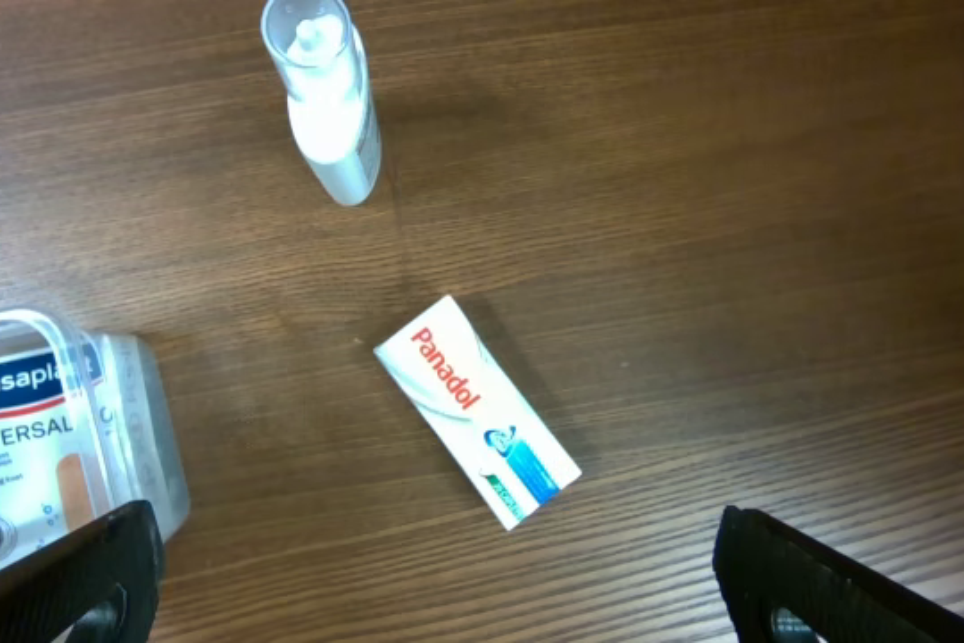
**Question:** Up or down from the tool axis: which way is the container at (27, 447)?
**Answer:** down

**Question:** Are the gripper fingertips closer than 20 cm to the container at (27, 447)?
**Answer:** no

